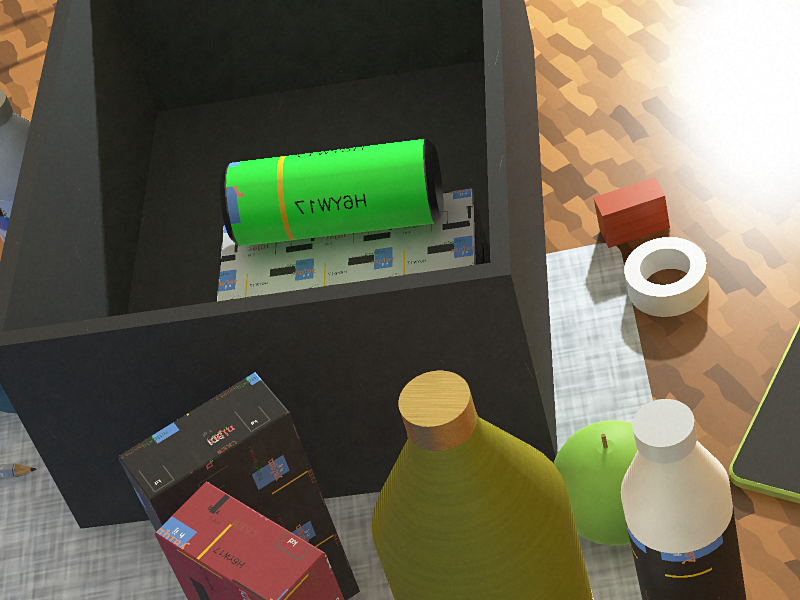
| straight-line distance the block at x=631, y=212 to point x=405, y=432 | 234 mm. |
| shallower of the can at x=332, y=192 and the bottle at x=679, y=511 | The bottle. |
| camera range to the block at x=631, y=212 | 1243 mm. |
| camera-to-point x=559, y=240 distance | 1276 mm. |
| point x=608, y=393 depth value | 1176 mm. |
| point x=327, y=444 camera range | 1129 mm. |
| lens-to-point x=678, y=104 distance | 1343 mm. |
